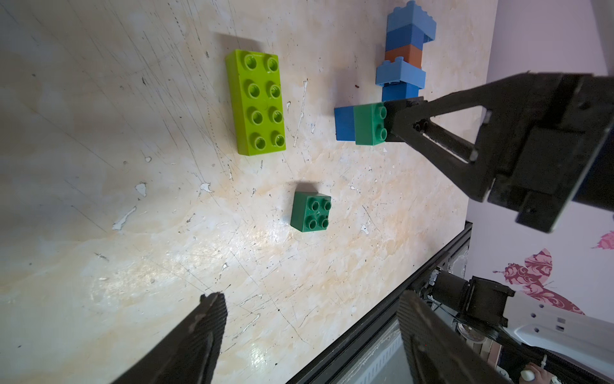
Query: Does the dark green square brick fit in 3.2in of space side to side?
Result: Yes.
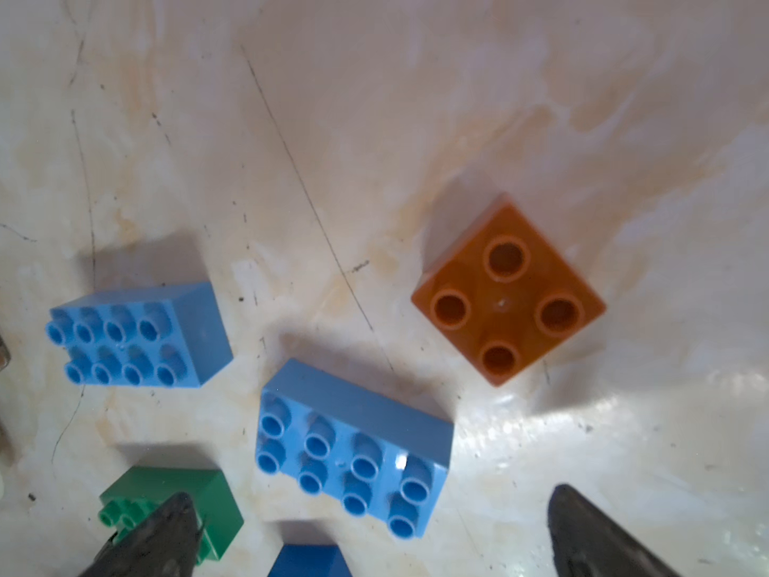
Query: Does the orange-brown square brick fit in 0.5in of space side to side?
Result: No.
